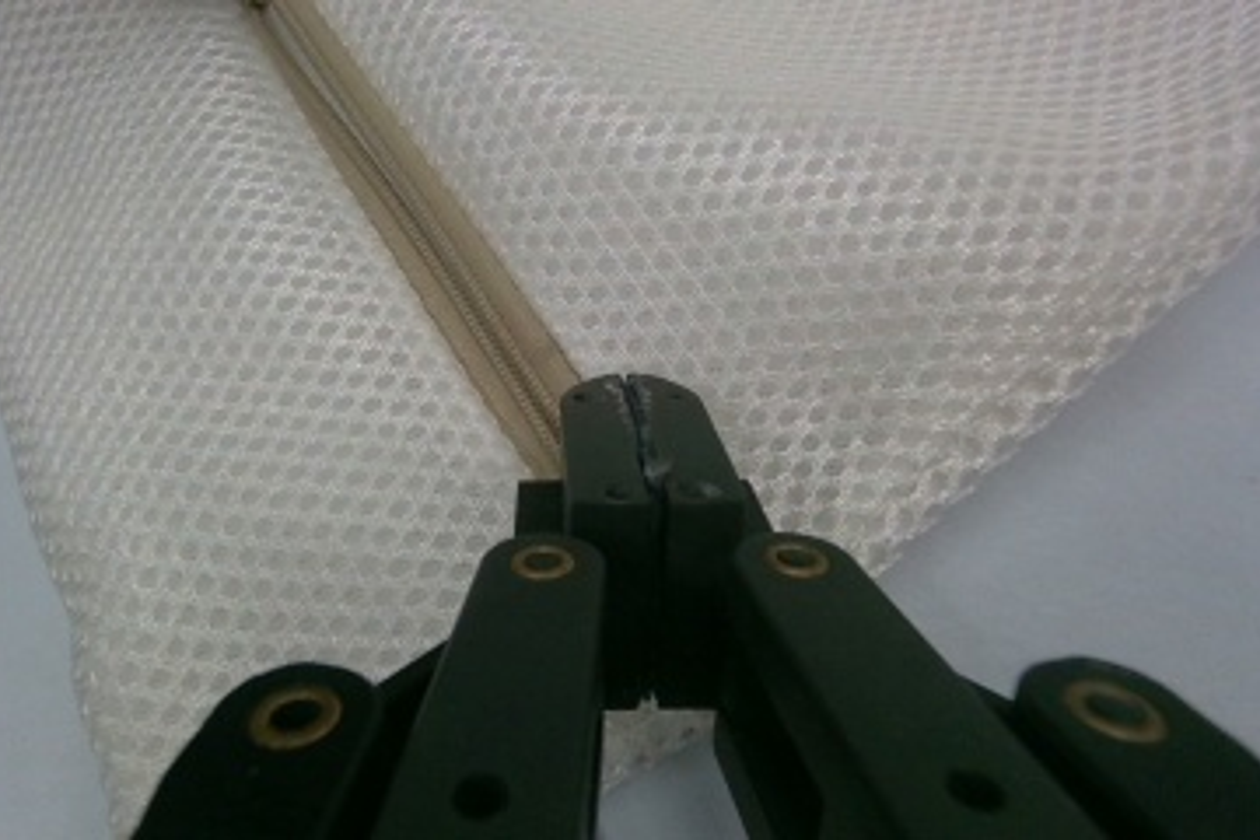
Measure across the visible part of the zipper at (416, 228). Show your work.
Physical size ≈ 1.4 cm
Endpoints: (389, 246), (457, 202)
Apparent size = √((457 − 389)² + (246 − 202)²) = 81 px
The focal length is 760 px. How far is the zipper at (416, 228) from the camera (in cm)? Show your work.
Distance from the camera = focal length × physical size / apparent size = 760 × 1.4 / 81 = 13.1 cm
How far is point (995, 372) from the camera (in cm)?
9.7
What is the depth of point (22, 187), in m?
0.158
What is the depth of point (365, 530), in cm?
10.2
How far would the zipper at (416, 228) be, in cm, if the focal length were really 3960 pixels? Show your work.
Distance from the camera = focal length × physical size / apparent size = 3960 × 1.4 / 81 = 68.4 cm
